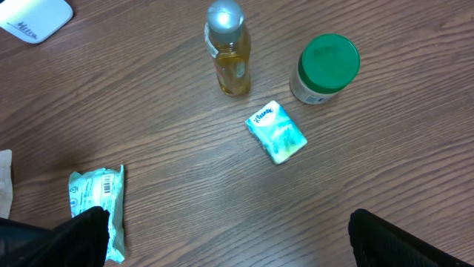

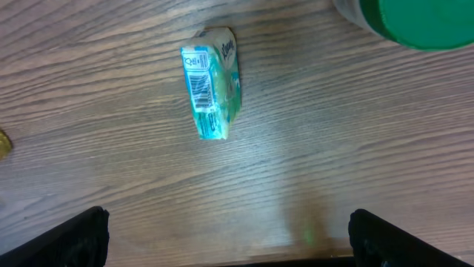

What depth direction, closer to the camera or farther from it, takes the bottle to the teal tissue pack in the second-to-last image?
Farther

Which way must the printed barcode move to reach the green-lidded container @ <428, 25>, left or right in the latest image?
Right

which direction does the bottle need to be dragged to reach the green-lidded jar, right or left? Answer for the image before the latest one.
Right

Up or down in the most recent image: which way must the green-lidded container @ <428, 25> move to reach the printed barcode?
Down

